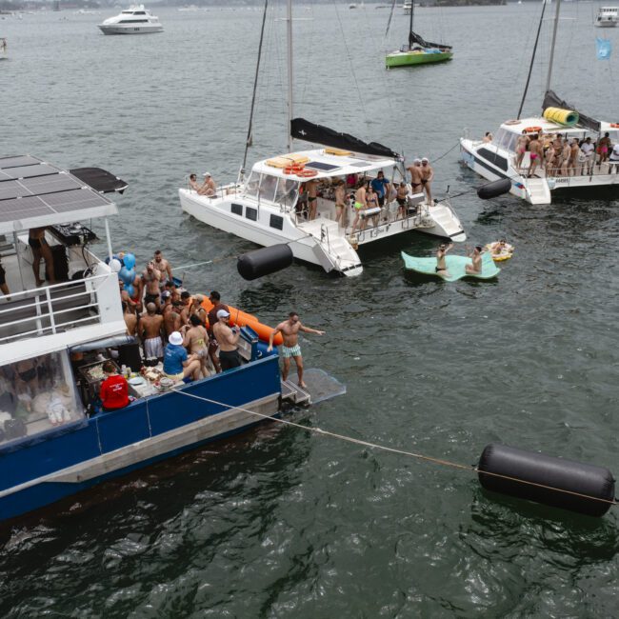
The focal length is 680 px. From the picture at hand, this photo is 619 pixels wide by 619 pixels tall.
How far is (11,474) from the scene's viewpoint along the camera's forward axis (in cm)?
1223

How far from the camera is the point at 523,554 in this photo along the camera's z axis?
12180 mm

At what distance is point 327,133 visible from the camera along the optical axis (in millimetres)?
26172

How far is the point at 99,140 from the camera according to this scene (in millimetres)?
45219

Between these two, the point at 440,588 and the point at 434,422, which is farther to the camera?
the point at 434,422

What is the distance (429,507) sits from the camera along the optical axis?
524 inches

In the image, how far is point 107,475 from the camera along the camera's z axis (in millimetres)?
13508

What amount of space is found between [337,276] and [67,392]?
39.9 feet

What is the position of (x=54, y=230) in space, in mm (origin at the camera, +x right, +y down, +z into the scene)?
(-5719, -1764, 15305)

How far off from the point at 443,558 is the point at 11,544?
25.6 ft

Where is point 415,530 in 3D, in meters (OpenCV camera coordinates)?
(1.99, 4.14, 12.75)

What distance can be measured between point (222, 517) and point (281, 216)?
44.1 feet

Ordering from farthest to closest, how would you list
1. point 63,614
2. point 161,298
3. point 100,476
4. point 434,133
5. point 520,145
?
point 434,133 → point 520,145 → point 161,298 → point 100,476 → point 63,614

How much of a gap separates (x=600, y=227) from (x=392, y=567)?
20.4m

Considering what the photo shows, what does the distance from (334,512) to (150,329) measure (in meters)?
5.90

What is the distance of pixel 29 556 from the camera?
12164mm

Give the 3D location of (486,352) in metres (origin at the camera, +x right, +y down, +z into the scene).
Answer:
(4.82, 1.18, 18.61)

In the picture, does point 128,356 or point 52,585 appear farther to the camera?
point 128,356

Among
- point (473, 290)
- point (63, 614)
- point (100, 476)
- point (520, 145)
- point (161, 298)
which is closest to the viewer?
point (63, 614)

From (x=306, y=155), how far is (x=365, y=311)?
26.6 feet

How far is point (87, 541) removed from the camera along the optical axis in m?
12.5

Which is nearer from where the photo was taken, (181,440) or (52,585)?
(52,585)

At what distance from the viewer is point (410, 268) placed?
76.9ft
